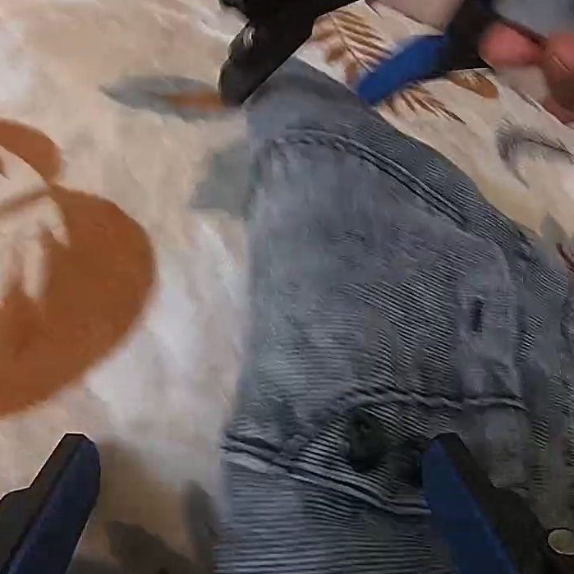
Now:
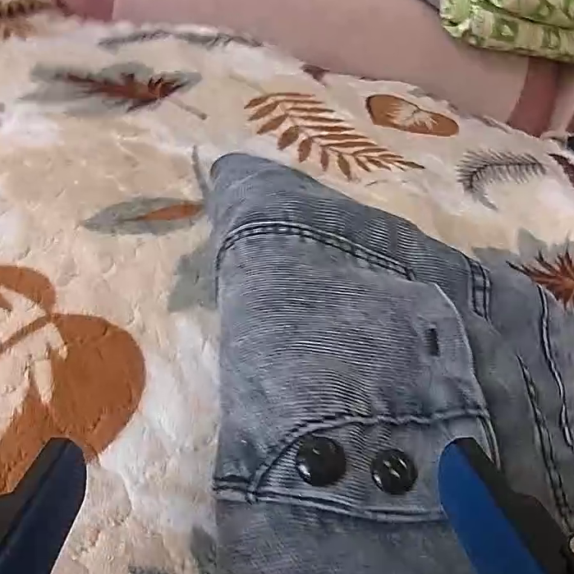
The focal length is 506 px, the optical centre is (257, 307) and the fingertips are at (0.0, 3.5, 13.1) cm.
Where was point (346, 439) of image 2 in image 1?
[387, 419]
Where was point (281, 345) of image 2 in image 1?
[333, 286]
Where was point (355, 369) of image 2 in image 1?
[400, 332]
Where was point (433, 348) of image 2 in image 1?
[475, 322]
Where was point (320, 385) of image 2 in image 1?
[371, 346]
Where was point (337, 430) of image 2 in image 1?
[382, 407]
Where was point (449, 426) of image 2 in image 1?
[483, 415]
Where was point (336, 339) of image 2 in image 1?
[386, 292]
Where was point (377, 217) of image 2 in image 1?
[434, 156]
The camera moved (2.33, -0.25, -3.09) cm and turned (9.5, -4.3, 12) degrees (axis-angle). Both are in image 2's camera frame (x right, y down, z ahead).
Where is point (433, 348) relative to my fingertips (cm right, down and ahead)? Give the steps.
Same point in image 1: (475, 322)
Lens distortion: too large to triangulate
Estimated depth: about 16.1 cm
Right of the camera: about 5.9 cm
Down from the camera: about 1.4 cm
From the fingertips = (right, down, depth) - fingertips = (5.9, 1.4, 16.1) - (0.0, 3.5, 13.1) = (5.9, -2.1, 3.0) cm
Between the fingers? no
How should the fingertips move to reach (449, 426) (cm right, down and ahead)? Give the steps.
Same point in image 1: (483, 415)
Lens distortion: too large to triangulate
Estimated depth: about 14.2 cm
Right of the camera: about 5.8 cm
Down from the camera: about 3.6 cm
From the fingertips = (right, down, depth) - fingertips = (5.8, 3.6, 14.2) - (0.0, 3.5, 13.1) = (5.8, 0.1, 1.1) cm
Between the fingers? no
